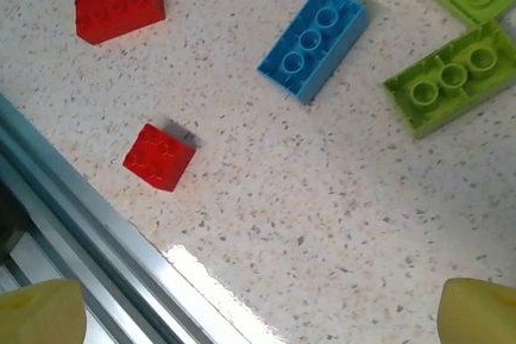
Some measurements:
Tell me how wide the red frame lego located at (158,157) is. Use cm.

Best guess: 3.5 cm.

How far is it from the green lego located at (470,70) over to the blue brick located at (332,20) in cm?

It comes to 8.2 cm.

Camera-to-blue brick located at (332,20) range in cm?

Looks like 27.6 cm.

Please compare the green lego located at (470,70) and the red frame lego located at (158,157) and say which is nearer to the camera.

Looks like the green lego.

